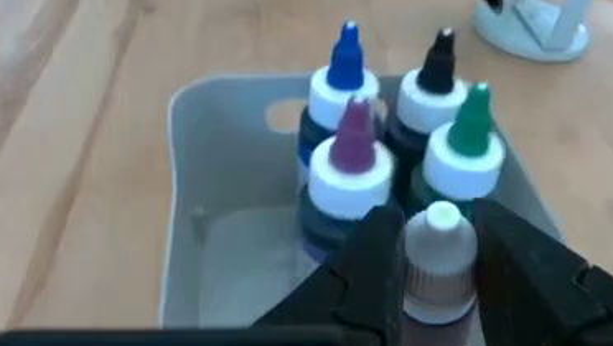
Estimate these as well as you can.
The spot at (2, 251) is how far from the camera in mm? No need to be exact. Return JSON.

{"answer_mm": 272}

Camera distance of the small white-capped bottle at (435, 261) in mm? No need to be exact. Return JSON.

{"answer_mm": 95}

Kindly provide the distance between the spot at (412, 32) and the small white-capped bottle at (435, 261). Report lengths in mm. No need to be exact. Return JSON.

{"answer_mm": 374}

